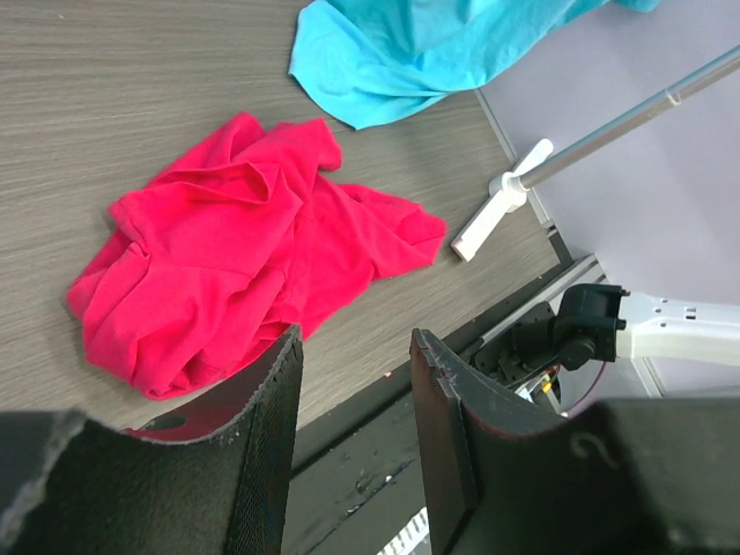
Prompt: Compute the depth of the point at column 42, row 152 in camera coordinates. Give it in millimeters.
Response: 368

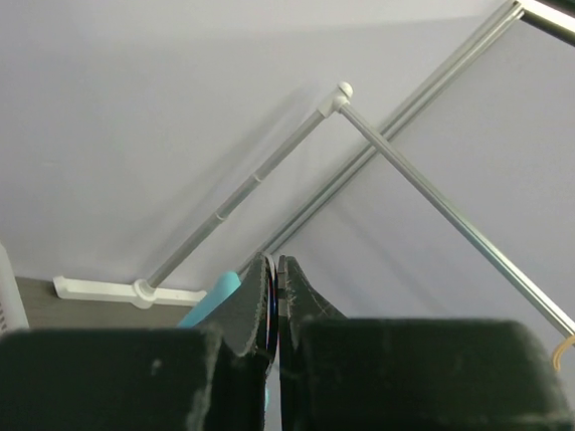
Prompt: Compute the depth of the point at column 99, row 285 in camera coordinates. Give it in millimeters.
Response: 728

